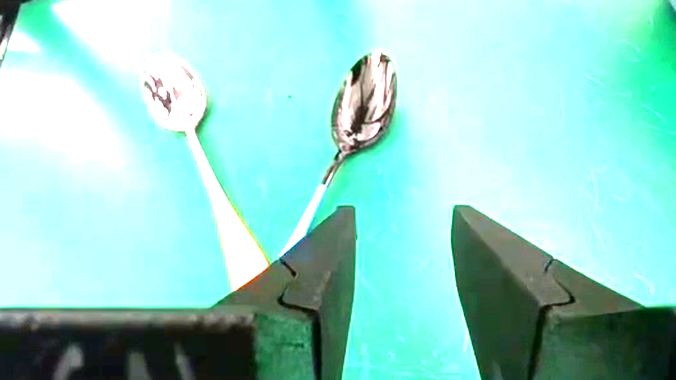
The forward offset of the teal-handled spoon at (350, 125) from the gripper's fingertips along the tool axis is 151 millimeters.
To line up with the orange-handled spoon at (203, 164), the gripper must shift left.
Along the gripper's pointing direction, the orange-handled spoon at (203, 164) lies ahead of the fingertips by 168 millimeters.
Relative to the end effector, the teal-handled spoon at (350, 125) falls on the left.
